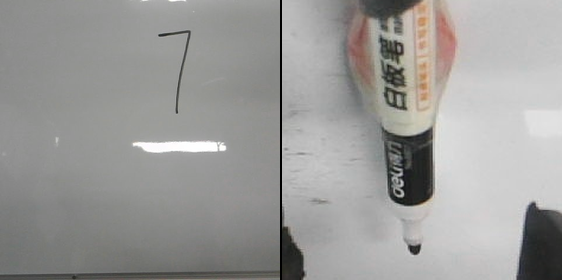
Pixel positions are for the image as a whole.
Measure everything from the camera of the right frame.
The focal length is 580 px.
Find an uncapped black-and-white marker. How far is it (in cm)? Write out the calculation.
Pixel: (399, 83)
Edges: (347, 55), (454, 55)
Apparent size = 454 − 347 = 107 px
Actual size ≈ 2.9 cm
Distance = focal length × actual size / apparent size = 580 × 2.9 / 107 = 15.7 cm
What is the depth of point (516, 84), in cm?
17.9
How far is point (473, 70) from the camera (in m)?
0.175
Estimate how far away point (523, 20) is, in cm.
16.5
